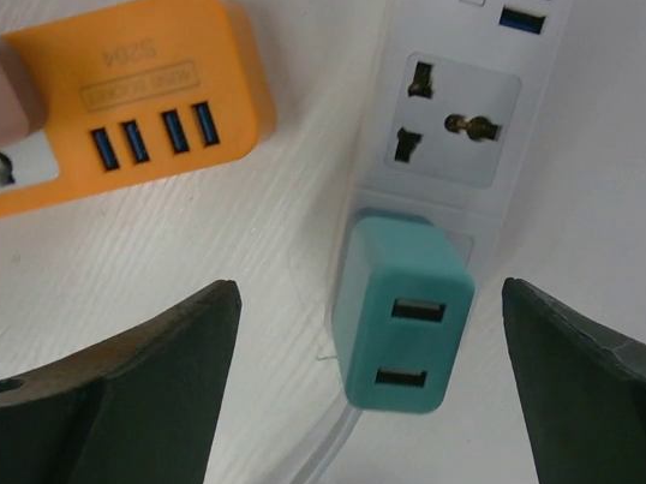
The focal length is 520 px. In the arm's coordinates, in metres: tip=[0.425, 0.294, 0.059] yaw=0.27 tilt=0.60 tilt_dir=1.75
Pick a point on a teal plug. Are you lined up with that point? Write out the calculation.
Teal plug: at (401, 312)
Going straight down, the gripper lands at: (367, 288)
Gap right in the image ≈ 0.007 m
Gap up in the image ≈ 0.005 m, ignoring height (the point only appears below the landing spot because of the viewpoint)
Image right, in the arm's axes = (cos(yaw), sin(yaw)) = (cos(0.27), sin(0.27)) = (0.964, 0.267)
Image up, in the arm's axes = (-sin(yaw), cos(yaw)) = (-0.267, 0.964)
Move = gap right × image right + gap up × image up = 0.007 × (0.964, 0.267) + 0.005 × (-0.267, 0.964) = (0.005, 0.007) m
Target = tip + move = (0.425, 0.294) + (0.005, 0.007) = (0.430, 0.301) m
Distance to move = √(0.005² + 0.007²) = 0.009 m
Lined up (within 0.02 m)? 0.009 < 0.02, so yes
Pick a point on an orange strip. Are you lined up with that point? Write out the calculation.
Orange strip: at (107, 120)
Going straight down, the gripper lands at: (367, 288)
Gap right in the image ≈ -0.073 m
Gap up in the image ≈ 0.046 m
Image right, in the arm's axes = (cos(yaw), sin(yaw)) = (cos(0.27), sin(0.27)) = (0.964, 0.267)
Image up, in the arm's axes = (-sin(yaw), cos(yaw)) = (-0.267, 0.964)
Move = gap right × image right + gap up × image up = -0.073 × (0.964, 0.267) + 0.046 × (-0.267, 0.964) = (-0.083, 0.025) m
Target = tip + move = (0.425, 0.294) + (-0.083, 0.025) = (0.342, 0.319) m
Distance to move = √((-0.083)² + 0.025²) = 0.087 m
Lined up (within 0.02 m)? 0.087 ≥ 0.02, so no
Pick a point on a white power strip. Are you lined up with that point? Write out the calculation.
White power strip: at (467, 84)
Going straight down, the gripper lands at: (367, 288)
Gap right in the image ≈ 0.030 m
Gap up in the image ≈ 0.056 m
Image right, in the arm's axes = (cos(yaw), sin(yaw)) = (cos(0.27), sin(0.27)) = (0.964, 0.267)
Image up, in the arm's axes = (-sin(yaw), cos(yaw)) = (-0.267, 0.964)
Move = gap right × image right + gap up × image up = 0.030 × (0.964, 0.267) + 0.056 × (-0.267, 0.964) = (0.014, 0.062) m
Target = tip + move = (0.425, 0.294) + (0.014, 0.062) = (0.439, 0.356) m
Distance to move = √(0.014² + 0.062²) = 0.064 m
Lined up (within 0.02 m)? 0.064 ≥ 0.02, so no
